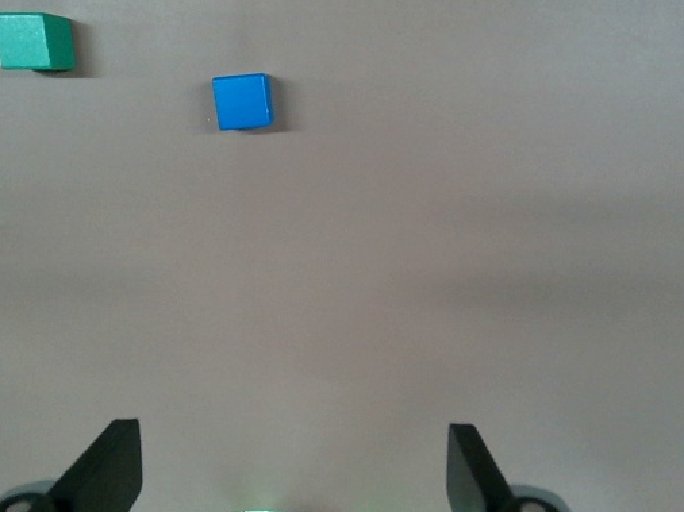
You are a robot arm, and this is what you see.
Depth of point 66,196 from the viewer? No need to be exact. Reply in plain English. The depth is 571 mm.
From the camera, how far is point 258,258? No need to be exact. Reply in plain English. 597 mm from the camera.
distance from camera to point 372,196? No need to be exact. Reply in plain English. Point 372,196 sits about 575 mm away.
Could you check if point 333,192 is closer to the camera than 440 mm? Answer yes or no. No
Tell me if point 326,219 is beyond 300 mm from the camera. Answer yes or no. Yes
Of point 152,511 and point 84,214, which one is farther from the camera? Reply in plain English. Point 152,511 is the more distant one.
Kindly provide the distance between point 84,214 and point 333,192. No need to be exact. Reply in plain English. Looks like 279 mm.
